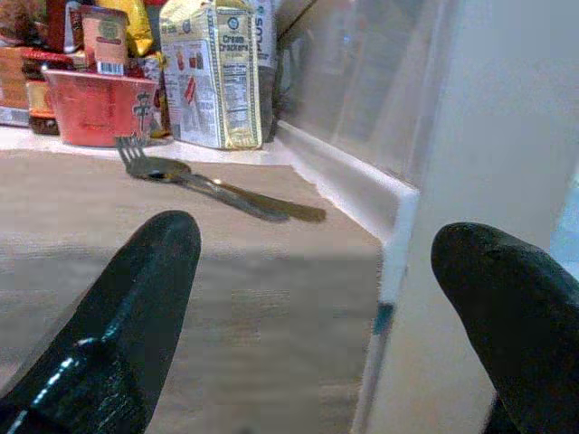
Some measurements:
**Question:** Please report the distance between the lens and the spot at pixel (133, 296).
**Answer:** I'd estimate 6.2 centimeters.

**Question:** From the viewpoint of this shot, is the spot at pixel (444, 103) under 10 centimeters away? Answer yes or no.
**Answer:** no

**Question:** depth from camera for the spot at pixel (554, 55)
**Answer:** The camera is 18.7 centimeters from the spot at pixel (554, 55).

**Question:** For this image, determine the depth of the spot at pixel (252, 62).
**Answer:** About 49.8 centimeters from the camera.

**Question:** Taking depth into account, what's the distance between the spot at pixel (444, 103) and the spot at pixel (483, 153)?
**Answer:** Best guess: 3.6 centimeters.

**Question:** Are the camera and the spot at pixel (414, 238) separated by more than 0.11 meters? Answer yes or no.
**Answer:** yes

